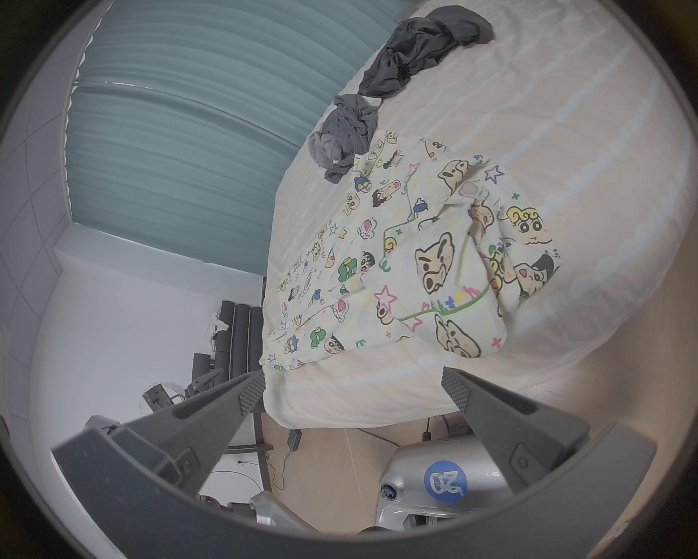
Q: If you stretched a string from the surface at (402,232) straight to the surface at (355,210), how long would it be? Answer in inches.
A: About 6.1 inches.
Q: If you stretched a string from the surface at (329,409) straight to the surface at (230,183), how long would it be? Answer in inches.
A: About 74.1 inches.
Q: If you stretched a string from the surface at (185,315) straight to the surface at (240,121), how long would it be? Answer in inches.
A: About 75.2 inches.
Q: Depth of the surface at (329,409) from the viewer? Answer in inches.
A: About 11.9 inches.
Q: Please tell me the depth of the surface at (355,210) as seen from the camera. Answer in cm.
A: About 35.7 centimetres.
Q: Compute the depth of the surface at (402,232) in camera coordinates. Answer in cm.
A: About 23.3 centimetres.
